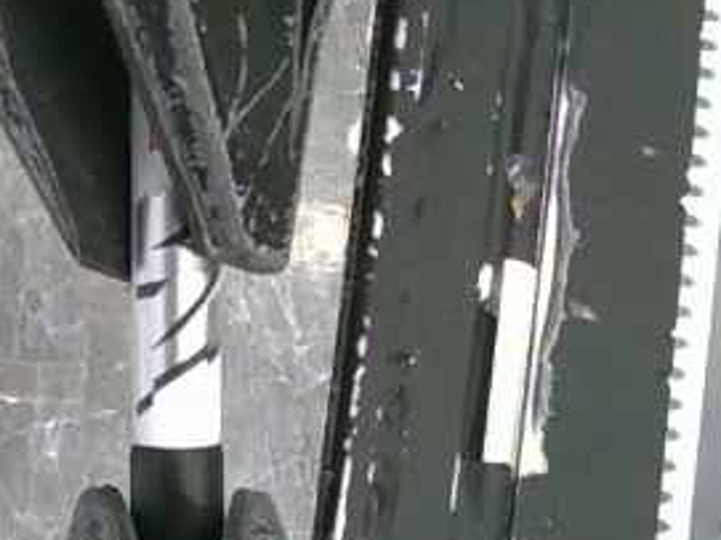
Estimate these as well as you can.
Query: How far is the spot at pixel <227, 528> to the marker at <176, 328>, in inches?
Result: 0.9 inches or so.
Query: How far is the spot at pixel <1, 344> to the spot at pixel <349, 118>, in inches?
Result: 5.5 inches or so.
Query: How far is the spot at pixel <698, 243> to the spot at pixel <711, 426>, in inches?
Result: 2.6 inches or so.
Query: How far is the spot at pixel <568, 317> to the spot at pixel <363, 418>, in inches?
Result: 3.2 inches or so.
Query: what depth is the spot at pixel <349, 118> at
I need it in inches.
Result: 15.6 inches from the camera.
